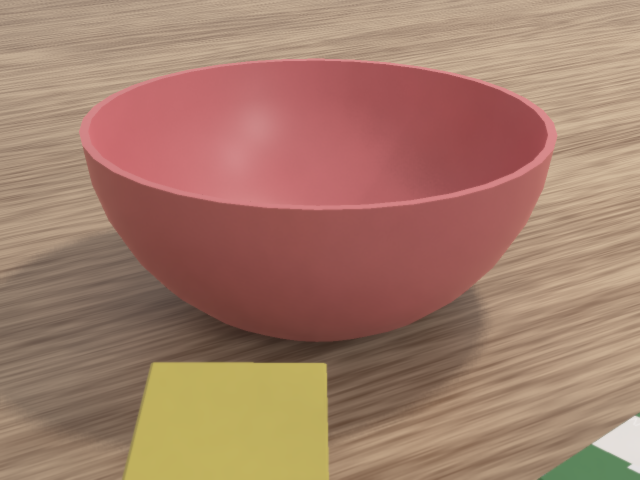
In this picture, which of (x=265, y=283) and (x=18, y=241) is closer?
(x=265, y=283)

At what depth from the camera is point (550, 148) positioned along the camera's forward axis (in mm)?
380

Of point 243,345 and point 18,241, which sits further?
point 18,241

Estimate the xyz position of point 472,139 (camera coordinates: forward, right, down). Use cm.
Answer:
(45.1, 5.8, -3.8)

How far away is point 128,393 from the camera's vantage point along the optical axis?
14.47 inches

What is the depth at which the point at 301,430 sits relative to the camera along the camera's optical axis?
0.271 meters

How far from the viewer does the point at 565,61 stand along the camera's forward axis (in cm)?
72.7

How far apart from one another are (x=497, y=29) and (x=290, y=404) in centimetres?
56.4

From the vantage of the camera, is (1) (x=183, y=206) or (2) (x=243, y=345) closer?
(1) (x=183, y=206)

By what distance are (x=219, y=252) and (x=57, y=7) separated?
555mm

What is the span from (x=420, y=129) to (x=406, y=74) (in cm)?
2.2

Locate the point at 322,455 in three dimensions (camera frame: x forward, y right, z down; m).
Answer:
(0.262, 0.001, 0.047)

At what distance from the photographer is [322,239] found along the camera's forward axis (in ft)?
1.103

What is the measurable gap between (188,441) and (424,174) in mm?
221

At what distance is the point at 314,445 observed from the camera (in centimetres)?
26.5

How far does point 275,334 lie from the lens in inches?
15.08

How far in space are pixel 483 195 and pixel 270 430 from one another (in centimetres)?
11.2

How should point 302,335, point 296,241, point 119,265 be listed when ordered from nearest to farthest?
point 296,241 < point 302,335 < point 119,265

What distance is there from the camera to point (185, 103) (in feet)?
1.504

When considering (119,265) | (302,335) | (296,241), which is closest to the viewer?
(296,241)

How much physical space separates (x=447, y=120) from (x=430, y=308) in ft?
0.350

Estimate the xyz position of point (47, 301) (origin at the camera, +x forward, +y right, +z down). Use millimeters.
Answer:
(425, -97, 22)

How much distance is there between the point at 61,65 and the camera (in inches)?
27.95
